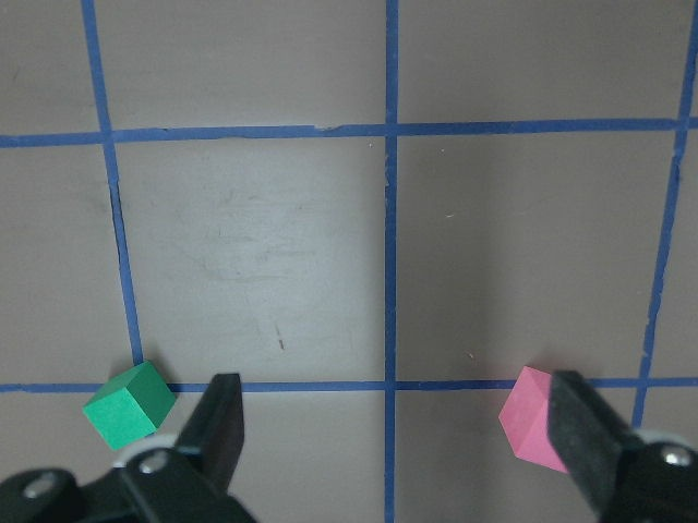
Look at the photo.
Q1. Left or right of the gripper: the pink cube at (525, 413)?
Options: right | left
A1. right

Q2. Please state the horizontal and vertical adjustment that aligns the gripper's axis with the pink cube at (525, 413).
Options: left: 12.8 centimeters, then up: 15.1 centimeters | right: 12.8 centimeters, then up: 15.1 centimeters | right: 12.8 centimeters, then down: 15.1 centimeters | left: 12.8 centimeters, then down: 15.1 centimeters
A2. right: 12.8 centimeters, then down: 15.1 centimeters

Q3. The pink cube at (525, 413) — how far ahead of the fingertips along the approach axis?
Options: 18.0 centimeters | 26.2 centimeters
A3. 26.2 centimeters

